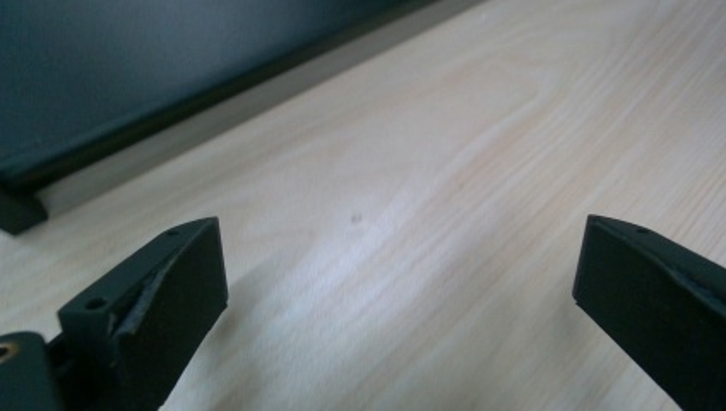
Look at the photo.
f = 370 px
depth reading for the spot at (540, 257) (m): 0.134
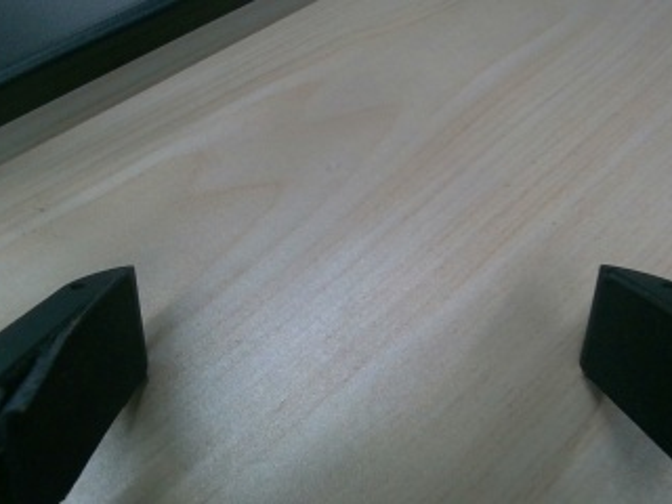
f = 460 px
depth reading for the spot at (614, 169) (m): 0.145
